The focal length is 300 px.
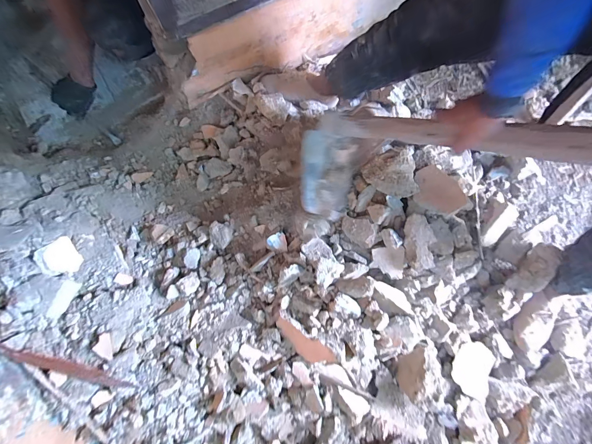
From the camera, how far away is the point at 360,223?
2.474ft

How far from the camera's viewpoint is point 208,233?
0.901 m

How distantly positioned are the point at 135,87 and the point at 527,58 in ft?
3.849

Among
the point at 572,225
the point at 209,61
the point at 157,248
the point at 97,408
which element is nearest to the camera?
the point at 97,408

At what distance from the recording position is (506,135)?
469 millimetres

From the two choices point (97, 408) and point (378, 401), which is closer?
point (97, 408)

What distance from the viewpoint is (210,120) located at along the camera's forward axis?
1002mm

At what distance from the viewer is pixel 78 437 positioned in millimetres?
696

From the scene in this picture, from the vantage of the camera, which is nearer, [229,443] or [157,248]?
[229,443]

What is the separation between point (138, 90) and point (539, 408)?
5.490ft

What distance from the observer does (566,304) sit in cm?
98.6

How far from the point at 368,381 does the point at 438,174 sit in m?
0.582

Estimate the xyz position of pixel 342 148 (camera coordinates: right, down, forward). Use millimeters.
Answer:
(114, -182, 751)

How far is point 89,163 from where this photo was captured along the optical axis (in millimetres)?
989

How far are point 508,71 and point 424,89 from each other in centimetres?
84.2

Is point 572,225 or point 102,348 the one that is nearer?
point 102,348

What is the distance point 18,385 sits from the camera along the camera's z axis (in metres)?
0.630

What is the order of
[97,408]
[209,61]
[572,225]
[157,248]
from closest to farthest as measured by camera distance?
[97,408], [209,61], [157,248], [572,225]

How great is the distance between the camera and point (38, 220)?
81.8cm

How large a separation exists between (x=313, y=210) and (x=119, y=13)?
0.654m

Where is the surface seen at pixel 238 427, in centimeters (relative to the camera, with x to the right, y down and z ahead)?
(-14.6, 52.1, 76.7)

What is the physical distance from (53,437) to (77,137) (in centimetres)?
90.8

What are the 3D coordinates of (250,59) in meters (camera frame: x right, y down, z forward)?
(-0.135, -0.484, 0.903)
